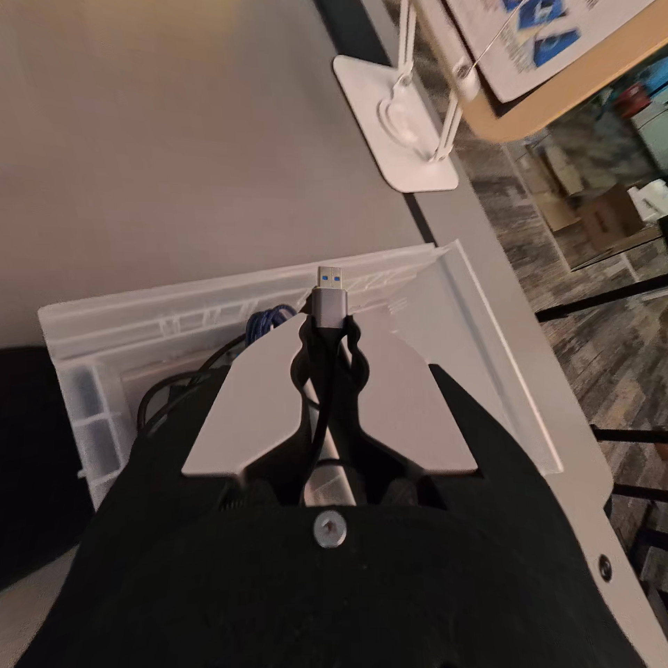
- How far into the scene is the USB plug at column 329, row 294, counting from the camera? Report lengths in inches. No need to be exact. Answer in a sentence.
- The camera sees the USB plug at column 329, row 294 at a depth of 5 in.
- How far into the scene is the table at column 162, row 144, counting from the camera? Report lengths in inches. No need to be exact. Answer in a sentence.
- The camera sees the table at column 162, row 144 at a depth of 10 in.
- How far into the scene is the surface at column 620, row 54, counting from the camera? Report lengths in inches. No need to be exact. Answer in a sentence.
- The camera sees the surface at column 620, row 54 at a depth of 8 in.
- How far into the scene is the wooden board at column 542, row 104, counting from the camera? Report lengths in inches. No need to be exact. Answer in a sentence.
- The camera sees the wooden board at column 542, row 104 at a depth of 10 in.
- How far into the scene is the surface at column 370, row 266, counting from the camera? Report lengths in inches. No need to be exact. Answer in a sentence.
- The camera sees the surface at column 370, row 266 at a depth of 8 in.
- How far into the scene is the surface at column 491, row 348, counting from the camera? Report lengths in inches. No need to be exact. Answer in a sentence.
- The camera sees the surface at column 491, row 348 at a depth of 10 in.
